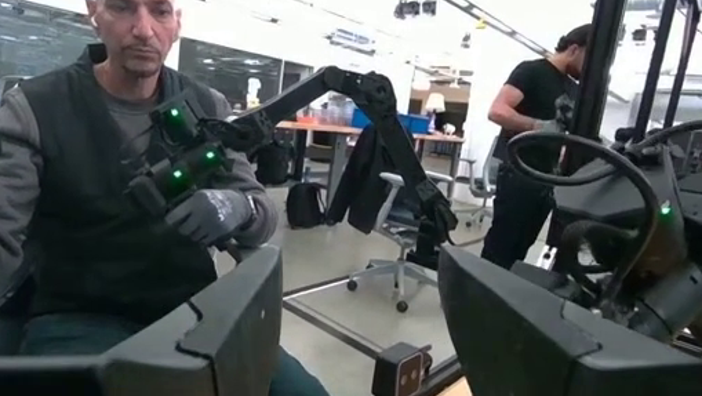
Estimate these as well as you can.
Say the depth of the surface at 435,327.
Close to 266.1 cm.
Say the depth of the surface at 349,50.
Close to 553.6 cm.
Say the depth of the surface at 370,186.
Close to 292.8 cm.
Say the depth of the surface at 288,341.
Close to 225.1 cm.
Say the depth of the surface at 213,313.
Close to 6.9 cm.
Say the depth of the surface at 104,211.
Close to 69.7 cm.
